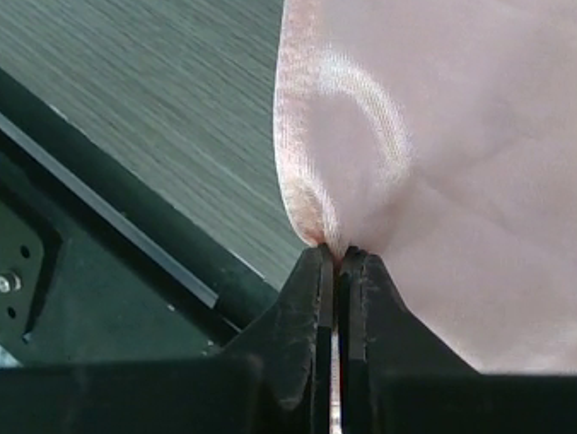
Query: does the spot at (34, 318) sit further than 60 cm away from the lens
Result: no
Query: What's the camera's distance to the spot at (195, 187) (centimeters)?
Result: 25.4 cm
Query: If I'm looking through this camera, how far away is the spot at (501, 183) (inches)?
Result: 7.2 in
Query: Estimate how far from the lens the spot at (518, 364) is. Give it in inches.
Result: 7.9 in
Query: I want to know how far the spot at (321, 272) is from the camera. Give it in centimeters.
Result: 12.8 cm
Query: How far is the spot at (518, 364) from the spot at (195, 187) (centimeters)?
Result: 13.1 cm
